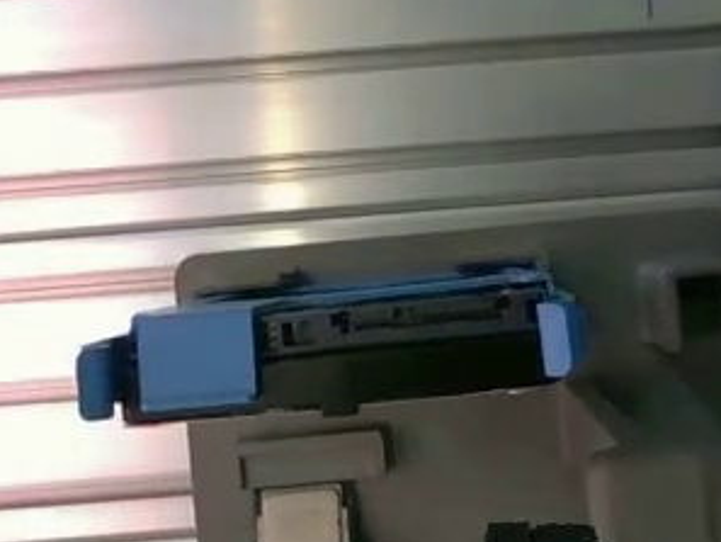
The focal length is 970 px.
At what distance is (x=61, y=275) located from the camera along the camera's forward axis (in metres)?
0.394

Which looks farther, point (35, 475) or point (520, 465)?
point (35, 475)

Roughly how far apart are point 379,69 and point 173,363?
191 millimetres

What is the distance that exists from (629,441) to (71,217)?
9.24 inches

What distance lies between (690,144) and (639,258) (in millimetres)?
51

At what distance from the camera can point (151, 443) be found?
15.42 inches

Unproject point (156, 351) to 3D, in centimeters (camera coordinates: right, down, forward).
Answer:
(-4.5, 1.8, 22.6)

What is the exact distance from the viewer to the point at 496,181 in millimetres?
376

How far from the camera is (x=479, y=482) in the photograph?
0.372 metres

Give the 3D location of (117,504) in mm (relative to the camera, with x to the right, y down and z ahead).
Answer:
(-93, 90, 394)

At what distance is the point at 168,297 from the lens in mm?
390

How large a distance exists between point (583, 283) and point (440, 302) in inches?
6.22

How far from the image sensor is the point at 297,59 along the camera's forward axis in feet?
1.256

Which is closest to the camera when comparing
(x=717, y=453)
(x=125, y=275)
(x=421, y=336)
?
(x=421, y=336)

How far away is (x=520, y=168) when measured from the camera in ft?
1.231

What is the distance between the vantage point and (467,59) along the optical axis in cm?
37.7

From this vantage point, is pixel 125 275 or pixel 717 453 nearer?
pixel 717 453

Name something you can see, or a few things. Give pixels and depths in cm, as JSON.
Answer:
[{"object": "disk", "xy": [341, 348], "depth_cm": 22.6}]
